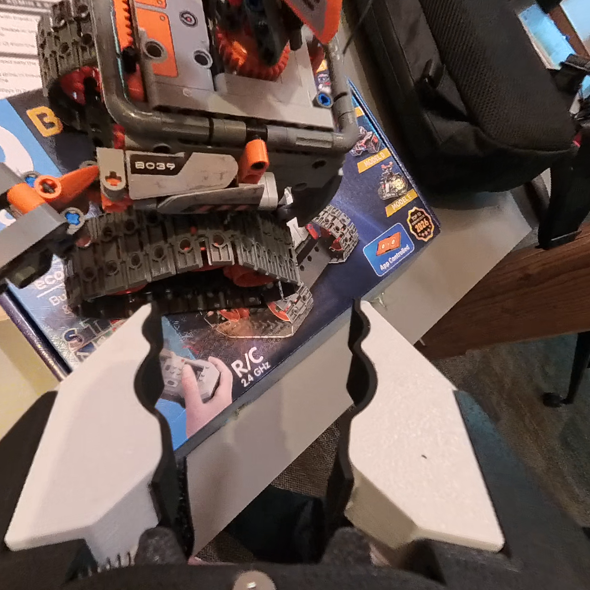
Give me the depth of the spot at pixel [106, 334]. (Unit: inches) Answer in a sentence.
Relative to the camera, the spot at pixel [106, 334] sits at a depth of 7.7 inches.
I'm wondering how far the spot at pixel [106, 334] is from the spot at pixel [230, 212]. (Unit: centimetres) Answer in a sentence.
The distance from the spot at pixel [230, 212] to the spot at pixel [106, 334] is 10.3 centimetres.
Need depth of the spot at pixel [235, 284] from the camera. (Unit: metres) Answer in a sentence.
The camera is separated from the spot at pixel [235, 284] by 0.186 metres.
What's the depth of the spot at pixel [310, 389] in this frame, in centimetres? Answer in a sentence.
The depth of the spot at pixel [310, 389] is 31.0 centimetres.
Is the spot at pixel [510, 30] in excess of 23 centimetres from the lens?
yep
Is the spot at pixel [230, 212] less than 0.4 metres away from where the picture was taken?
yep
